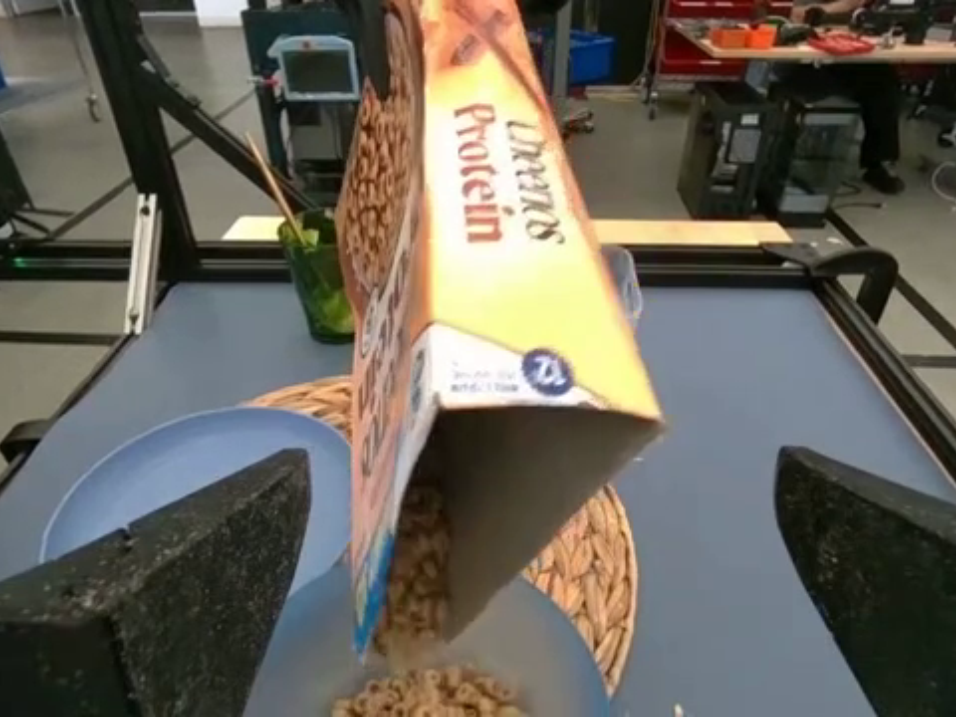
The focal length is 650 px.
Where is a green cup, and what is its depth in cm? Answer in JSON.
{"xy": [307, 239], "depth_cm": 60.8}
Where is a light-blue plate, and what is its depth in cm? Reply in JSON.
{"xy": [216, 441], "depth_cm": 47.3}
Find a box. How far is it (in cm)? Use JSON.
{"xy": [502, 387], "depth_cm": 13.5}
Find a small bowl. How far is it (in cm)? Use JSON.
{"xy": [520, 644], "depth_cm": 32.5}
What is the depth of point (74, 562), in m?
0.07
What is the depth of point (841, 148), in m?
2.66
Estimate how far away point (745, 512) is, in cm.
45.2
